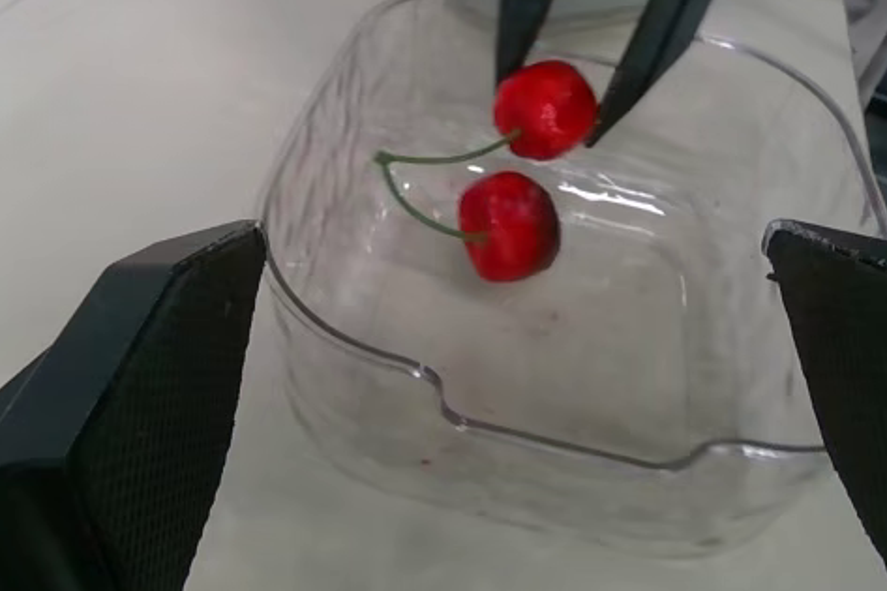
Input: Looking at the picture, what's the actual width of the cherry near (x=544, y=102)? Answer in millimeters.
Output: 27
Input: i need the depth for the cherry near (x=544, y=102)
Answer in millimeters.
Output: 215
